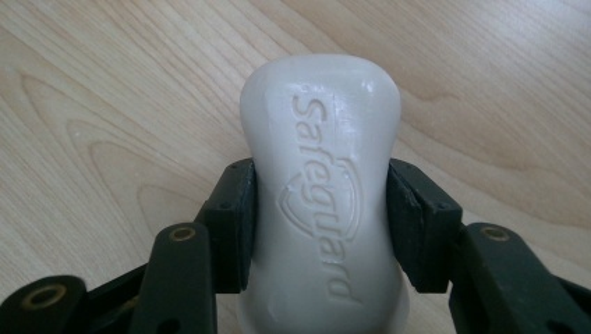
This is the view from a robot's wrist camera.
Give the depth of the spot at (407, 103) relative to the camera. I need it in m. around 0.143 meters
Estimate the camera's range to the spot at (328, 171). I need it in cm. around 8.3 centimeters
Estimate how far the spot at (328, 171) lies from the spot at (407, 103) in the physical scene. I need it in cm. around 8.0 centimeters
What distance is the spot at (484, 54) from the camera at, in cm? around 14.9 centimeters
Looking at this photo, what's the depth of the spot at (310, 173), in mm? around 83 millimeters
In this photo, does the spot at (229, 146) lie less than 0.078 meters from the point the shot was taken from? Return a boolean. false
